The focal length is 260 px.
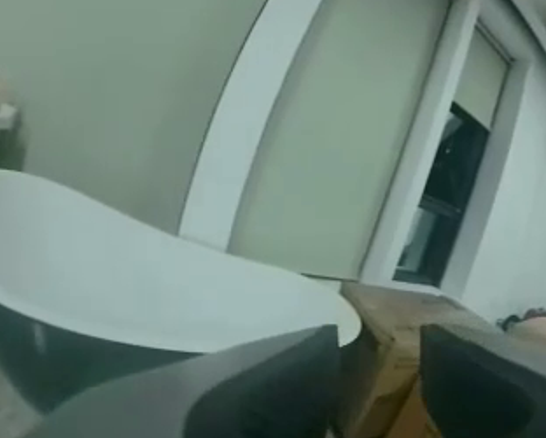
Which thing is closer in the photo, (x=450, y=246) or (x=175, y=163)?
(x=175, y=163)

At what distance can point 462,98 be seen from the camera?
4.607ft

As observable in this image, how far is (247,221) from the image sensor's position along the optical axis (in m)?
1.303

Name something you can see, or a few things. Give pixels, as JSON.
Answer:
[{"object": "bathtub", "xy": [121, 282]}]

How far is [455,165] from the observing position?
5.440 ft

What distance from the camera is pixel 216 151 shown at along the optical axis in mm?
1097

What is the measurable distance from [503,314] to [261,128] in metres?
2.699

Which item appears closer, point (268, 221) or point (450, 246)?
point (268, 221)

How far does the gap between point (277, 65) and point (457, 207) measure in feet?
5.593

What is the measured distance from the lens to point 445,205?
169.6 cm

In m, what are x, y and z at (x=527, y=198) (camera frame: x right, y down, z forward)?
(2.122, -0.151, 1.519)

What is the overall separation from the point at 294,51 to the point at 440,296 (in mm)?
1498

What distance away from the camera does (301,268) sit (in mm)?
1419

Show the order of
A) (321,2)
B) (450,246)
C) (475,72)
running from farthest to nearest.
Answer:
(450,246) > (475,72) > (321,2)

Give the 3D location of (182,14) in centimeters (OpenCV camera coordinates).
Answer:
(-47.1, -86.0, 104.9)

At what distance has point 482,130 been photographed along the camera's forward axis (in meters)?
1.539

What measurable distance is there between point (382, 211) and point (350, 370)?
89.7cm

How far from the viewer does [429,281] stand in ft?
6.188
